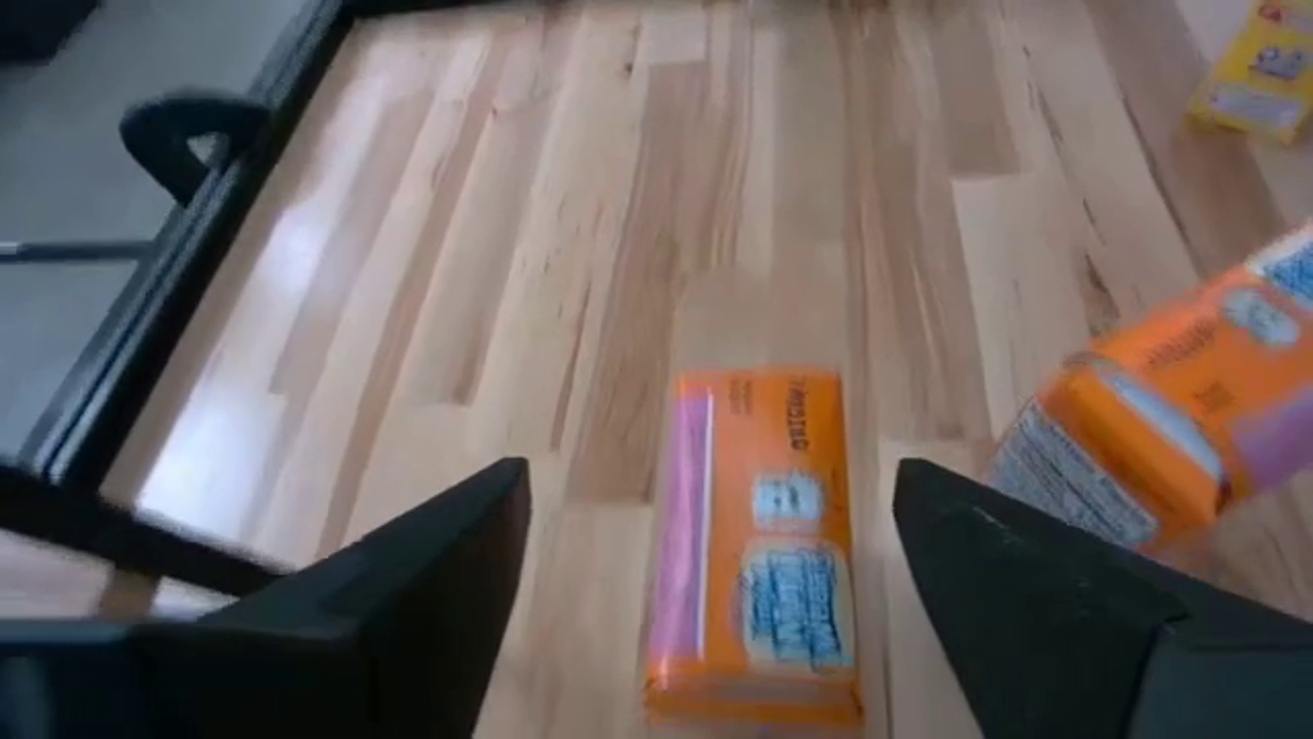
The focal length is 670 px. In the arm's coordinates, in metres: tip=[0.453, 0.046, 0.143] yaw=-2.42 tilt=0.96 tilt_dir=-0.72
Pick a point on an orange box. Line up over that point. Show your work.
Orange box: pixel (753, 629)
Where the gripper would land: (735, 536)
Offset right in the image ≈ 0.002 m
Offset up in the image ≈ -0.016 m
Image right, in the arm's axes = (cos(yaw), sin(yaw)) = (cos(-2.42), sin(-2.42)) = (-0.751, -0.661)
Image up, in the arm's axes = (-sin(yaw), cos(yaw)) = (0.661, -0.751)
Move = offset right × image right + offset up × image up = 0.002 × (-0.751, -0.661) + (-0.016) × (0.661, -0.751) = (-0.012, 0.011) m
Goal = tip + move = (0.453, 0.046) + (-0.012, 0.011) = (0.441, 0.057) m
Distance to move = √((-0.012)² + 0.011²) = 0.016 m
Already lined up (within 0.02 m)? 0.016 < 0.02, so yes
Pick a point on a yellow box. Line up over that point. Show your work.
Yellow box: pixel (1256, 91)
Where the gripper would land: (735, 536)
Offset right in the image ≈ 0.239 m
Offset up in the image ≈ 0.226 m
Image right, in the arm's axes = (cos(yaw), sin(yaw)) = (cos(-2.42), sin(-2.42)) = (-0.751, -0.661)
Image up, in the arm's axes = (-sin(yaw), cos(yaw)) = (0.661, -0.751)
Move = offset right × image right + offset up × image up = 0.239 × (-0.751, -0.661) + 0.226 × (0.661, -0.751) = (-0.030, -0.328) m
Goal = tip + move = (0.453, 0.046) + (-0.030, -0.328) = (0.423, -0.282) m
Distance to move = √((-0.030)² + (-0.328)²) = 0.329 m
Already lined up (within 0.02 m)? 0.329 ≥ 0.02, so no
